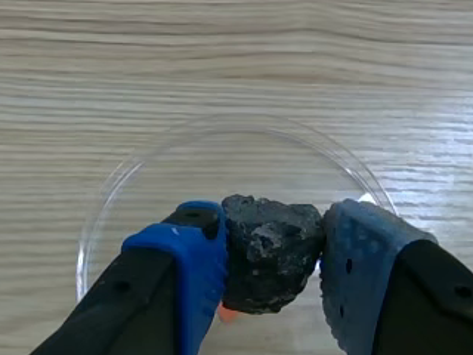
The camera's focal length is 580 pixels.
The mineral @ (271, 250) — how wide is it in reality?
2.4 centimeters

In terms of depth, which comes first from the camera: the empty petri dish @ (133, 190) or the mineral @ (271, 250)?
the mineral

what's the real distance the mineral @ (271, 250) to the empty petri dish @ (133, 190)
5.8 centimeters

